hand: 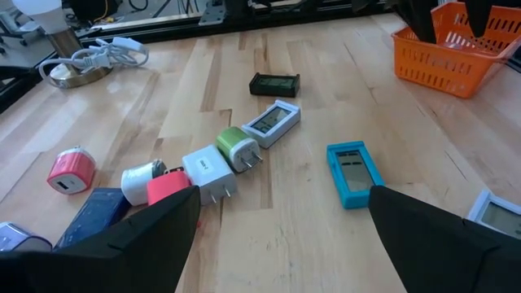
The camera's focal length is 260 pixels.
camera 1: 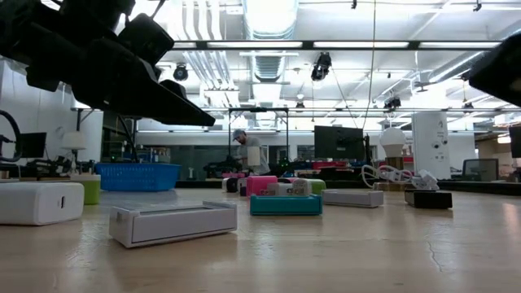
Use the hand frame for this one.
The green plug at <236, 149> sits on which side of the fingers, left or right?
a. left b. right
a
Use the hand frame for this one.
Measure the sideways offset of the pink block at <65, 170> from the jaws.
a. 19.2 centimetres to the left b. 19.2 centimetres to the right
a
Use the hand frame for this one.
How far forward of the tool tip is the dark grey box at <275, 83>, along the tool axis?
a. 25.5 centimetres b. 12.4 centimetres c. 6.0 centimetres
a
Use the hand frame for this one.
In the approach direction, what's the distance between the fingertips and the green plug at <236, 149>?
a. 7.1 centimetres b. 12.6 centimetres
b
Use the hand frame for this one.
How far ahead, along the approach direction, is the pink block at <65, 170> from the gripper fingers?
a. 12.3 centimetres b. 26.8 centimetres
a
